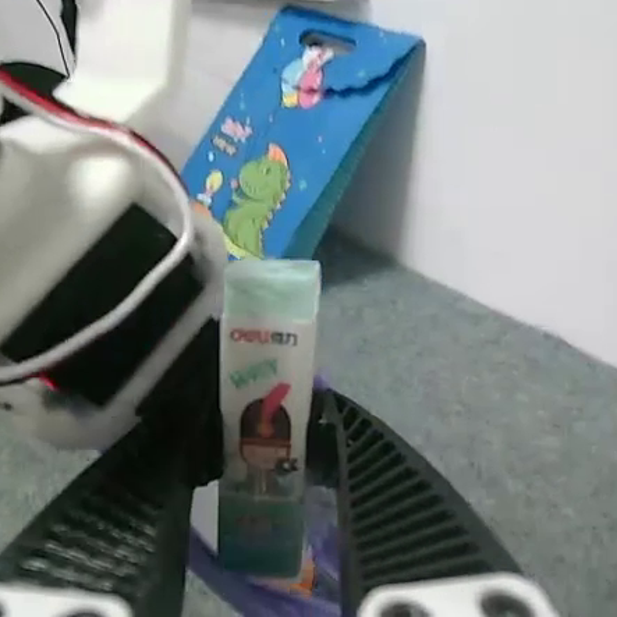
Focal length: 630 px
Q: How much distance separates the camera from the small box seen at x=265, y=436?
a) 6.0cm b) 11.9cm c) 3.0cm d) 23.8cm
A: b)
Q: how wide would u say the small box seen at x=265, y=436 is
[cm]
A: 1.5cm
